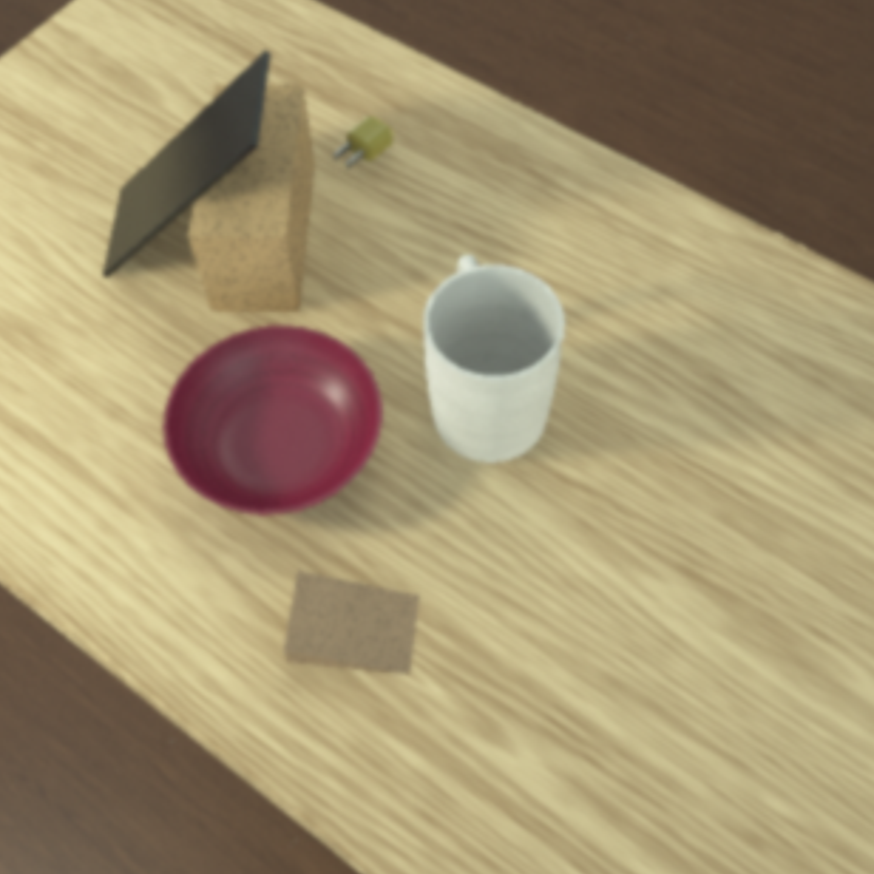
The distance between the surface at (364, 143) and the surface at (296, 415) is 22.2 cm.
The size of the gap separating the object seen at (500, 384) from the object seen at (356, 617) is 9.6 cm.
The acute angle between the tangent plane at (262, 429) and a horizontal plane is 0°.
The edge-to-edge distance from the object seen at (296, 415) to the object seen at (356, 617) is 3.4 cm.
